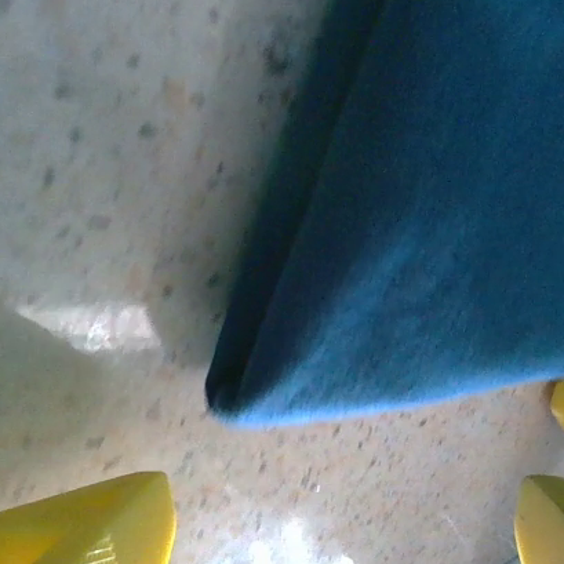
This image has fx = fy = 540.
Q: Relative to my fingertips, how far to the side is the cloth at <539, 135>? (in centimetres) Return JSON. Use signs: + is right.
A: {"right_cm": 4.1}
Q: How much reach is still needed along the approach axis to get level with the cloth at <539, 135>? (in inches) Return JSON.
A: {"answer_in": 2.0}
